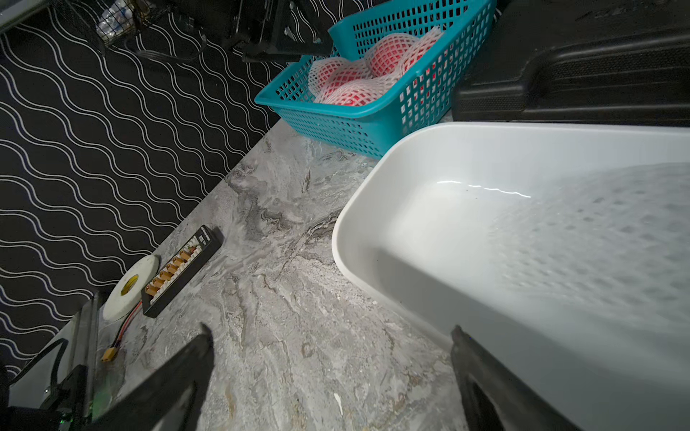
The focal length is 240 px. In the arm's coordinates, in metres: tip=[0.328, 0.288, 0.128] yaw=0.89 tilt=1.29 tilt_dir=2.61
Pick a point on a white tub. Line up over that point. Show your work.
White tub: at (410, 149)
Going straight down, the gripper lands at: (409, 404)
Offset right in the picture: about 0.055 m
Offset up in the picture: about 0.181 m
Picture right, in the arm's axes = (cos(yaw), sin(yaw)) = (cos(0.89), sin(0.89)) = (0.629, 0.777)
Picture up, in the arm's axes = (-sin(yaw), cos(yaw)) = (-0.777, 0.629)
Move = offset right * picture right + offset up * picture up = 0.055 * (0.629, 0.777) + 0.181 * (-0.777, 0.629) = (-0.106, 0.157) m
New position = tip + move = (0.328, 0.288) + (-0.106, 0.157) = (0.222, 0.445) m
Length of the move = sqrt((-0.106)^2 + 0.157^2) = 0.189 m
Lined up already (within 0.02 m)? 0.189 >= 0.02, so no
